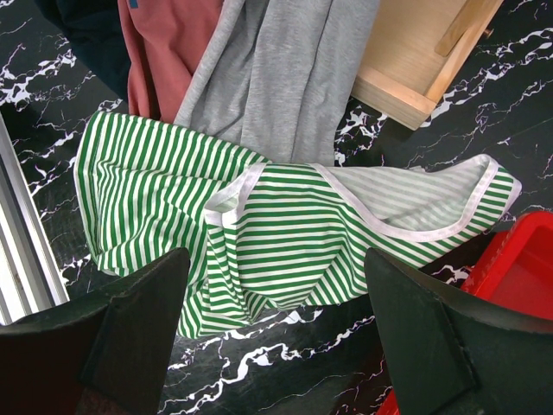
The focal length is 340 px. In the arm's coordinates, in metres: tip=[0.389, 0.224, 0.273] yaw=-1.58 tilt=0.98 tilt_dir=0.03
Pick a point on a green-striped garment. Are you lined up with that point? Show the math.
Green-striped garment: at (277, 235)
Going straight down, the gripper lands at: (292, 251)
Error right in the image ≈ -0.014 m
Error up in the image ≈ 0.017 m
Image right, in the arm's axes = (cos(yaw), sin(yaw)) = (cos(-1.58), sin(-1.58)) = (-0.009, -1.000)
Image up, in the arm's axes = (-sin(yaw), cos(yaw)) = (1.000, -0.009)
Move = error right × image right + error up × image up = -0.014 × (-0.009, -1.000) + 0.017 × (1.000, -0.009) = (0.017, 0.014) m
Goal = tip + move = (0.389, 0.224) + (0.017, 0.014) = (0.406, 0.238) m
Length of the move = √(0.017² + 0.014²) = 0.022 m
Lined up (within 0.02 m)? 0.022 ≥ 0.02, so no
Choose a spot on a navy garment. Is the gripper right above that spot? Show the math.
Navy garment: at (89, 23)
Going straight down, the gripper lands at: (292, 251)
Error right in the image ≈ -0.219 m
Error up in the image ≈ 0.252 m
Image right, in the arm's axes = (cos(yaw), sin(yaw)) = (cos(-1.58), sin(-1.58)) = (-0.009, -1.000)
Image up, in the arm's axes = (-sin(yaw), cos(yaw)) = (1.000, -0.009)
Move = error right × image right + error up × image up = -0.219 × (-0.009, -1.000) + 0.252 × (1.000, -0.009) = (0.254, 0.217) m
Goal = tip + move = (0.389, 0.224) + (0.254, 0.217) = (0.643, 0.441) m
Length of the move = √(0.254² + 0.217²) = 0.334 m
Lined up (within 0.02 m)? 0.334 ≥ 0.02, so no
